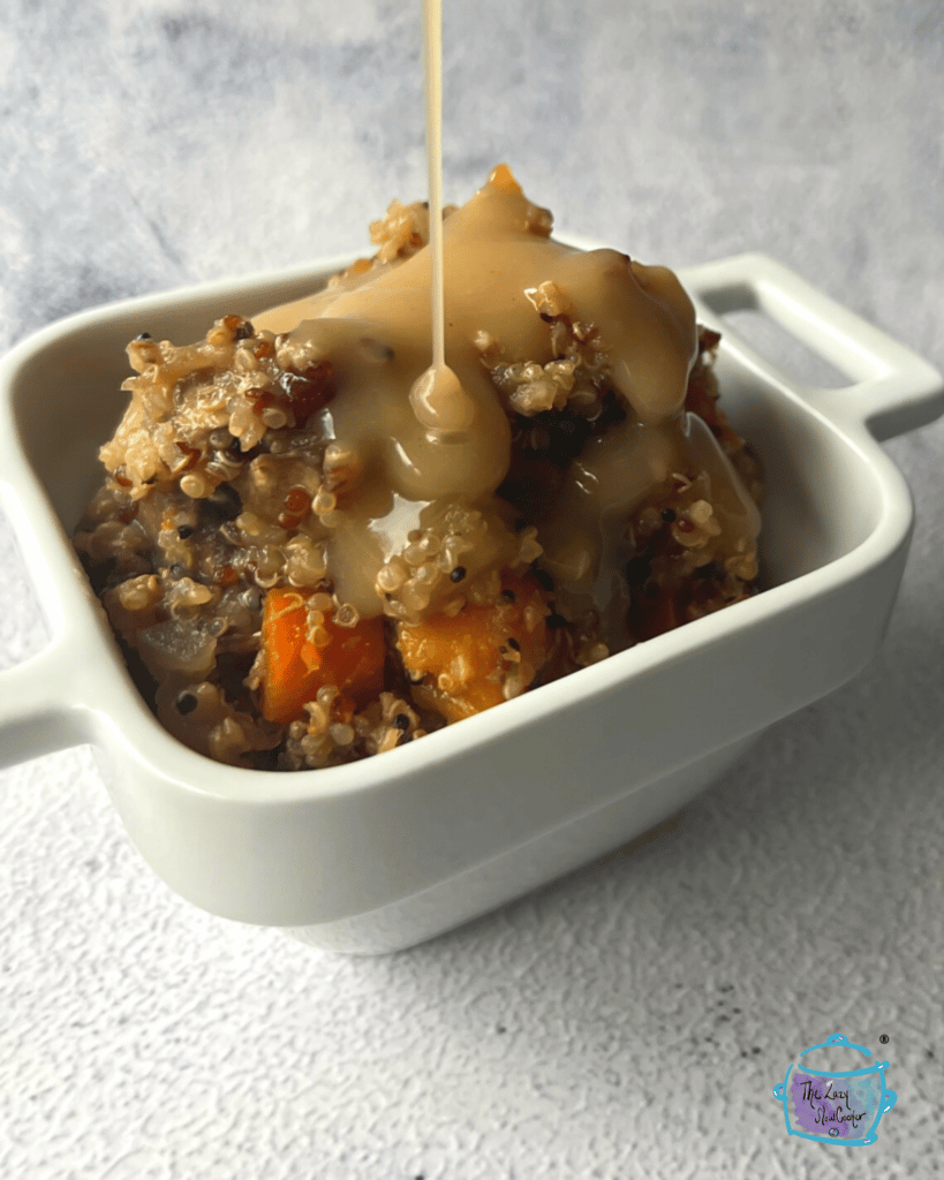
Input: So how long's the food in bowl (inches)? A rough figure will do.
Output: 4
